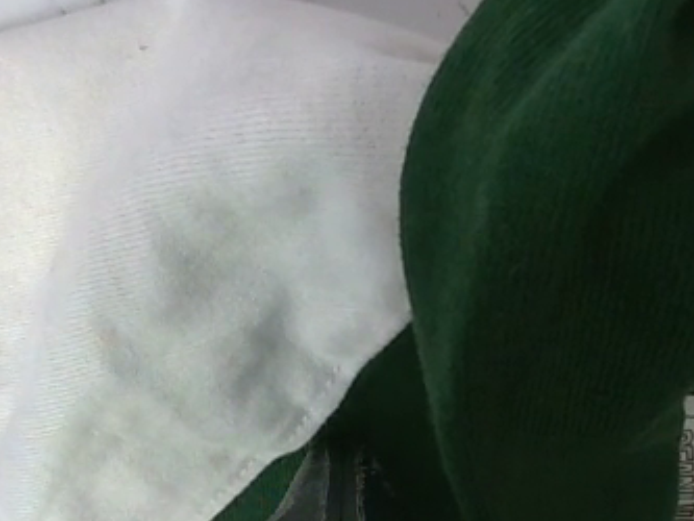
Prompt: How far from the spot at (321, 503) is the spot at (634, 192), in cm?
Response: Around 5.7 cm

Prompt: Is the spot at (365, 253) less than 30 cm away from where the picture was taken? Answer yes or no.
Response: Yes

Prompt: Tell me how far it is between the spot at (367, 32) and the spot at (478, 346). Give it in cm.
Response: Around 5.5 cm

